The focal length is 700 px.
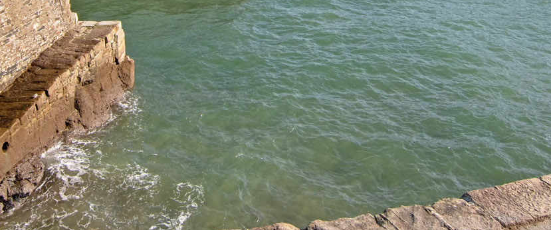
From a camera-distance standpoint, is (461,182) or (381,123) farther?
(381,123)

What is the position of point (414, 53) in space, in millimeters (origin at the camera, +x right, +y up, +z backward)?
(3214, 1432, -16180)

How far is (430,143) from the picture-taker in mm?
11675

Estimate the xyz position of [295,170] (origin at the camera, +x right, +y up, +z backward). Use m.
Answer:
(0.30, -0.83, -10.72)

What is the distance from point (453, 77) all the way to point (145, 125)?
6614 mm

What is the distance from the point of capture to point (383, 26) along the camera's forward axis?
1848 cm

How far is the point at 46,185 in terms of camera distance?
33.0 feet

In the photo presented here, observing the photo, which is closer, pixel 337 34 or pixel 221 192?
pixel 221 192

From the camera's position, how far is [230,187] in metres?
10.2

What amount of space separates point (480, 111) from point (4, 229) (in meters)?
8.40

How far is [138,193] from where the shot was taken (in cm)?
999

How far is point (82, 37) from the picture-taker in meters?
12.5

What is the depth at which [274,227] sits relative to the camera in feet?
19.3

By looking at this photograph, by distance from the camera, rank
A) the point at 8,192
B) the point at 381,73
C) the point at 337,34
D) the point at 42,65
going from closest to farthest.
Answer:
1. the point at 8,192
2. the point at 42,65
3. the point at 381,73
4. the point at 337,34

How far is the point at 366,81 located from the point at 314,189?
476 centimetres

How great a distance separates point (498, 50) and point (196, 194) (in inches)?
374

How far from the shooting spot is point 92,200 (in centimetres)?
977

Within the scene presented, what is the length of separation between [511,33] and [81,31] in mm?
10951

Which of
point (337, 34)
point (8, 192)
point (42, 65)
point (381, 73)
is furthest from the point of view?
point (337, 34)

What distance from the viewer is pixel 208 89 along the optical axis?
13824 millimetres

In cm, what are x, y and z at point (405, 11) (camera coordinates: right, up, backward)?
(376, 299, -2008)

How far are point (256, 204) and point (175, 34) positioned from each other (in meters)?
8.87

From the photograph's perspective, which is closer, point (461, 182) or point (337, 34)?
point (461, 182)
